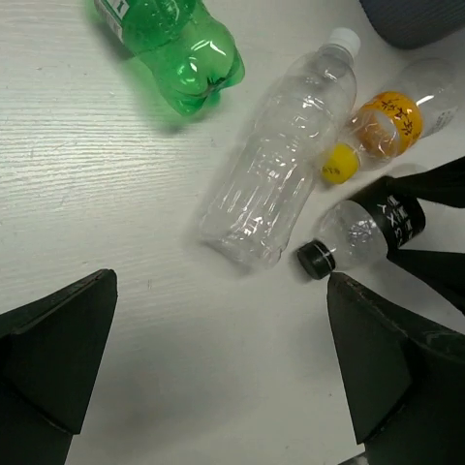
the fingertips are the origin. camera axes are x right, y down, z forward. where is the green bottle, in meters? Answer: (-0.024, -0.135, 0.093)
